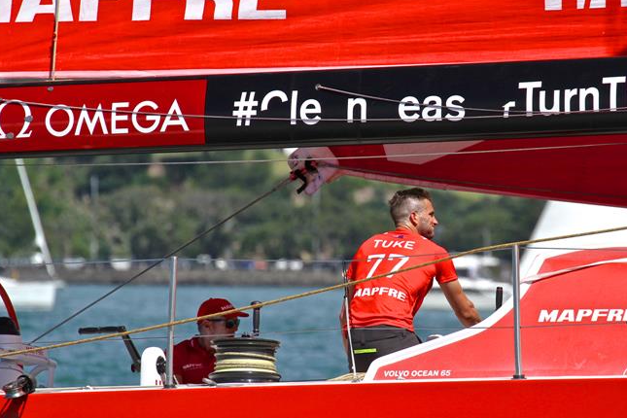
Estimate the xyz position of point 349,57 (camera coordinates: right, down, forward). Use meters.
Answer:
(0.15, -0.63, 11.18)

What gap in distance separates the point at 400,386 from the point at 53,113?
2250mm

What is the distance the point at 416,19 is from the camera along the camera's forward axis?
11081 mm

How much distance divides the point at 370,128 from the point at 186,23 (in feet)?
5.27

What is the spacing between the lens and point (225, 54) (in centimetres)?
1141

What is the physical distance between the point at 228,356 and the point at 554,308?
1.96 metres

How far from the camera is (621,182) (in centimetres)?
1235

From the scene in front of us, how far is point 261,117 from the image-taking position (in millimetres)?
10298

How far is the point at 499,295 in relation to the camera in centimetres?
1099

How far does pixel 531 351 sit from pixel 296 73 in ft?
4.62

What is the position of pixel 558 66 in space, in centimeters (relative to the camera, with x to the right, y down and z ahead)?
(90, -52, 991)

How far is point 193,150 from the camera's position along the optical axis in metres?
10.6

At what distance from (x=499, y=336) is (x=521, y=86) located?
980mm

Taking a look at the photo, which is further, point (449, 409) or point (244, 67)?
point (244, 67)

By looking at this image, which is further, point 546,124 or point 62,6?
point 62,6

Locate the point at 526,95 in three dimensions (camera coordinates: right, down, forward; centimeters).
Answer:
(78, -42, 989)

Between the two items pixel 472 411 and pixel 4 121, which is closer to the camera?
pixel 472 411

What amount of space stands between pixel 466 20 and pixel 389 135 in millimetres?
1076

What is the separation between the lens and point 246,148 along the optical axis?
1048 cm

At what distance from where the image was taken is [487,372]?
9.54m

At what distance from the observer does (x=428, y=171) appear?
1249 cm
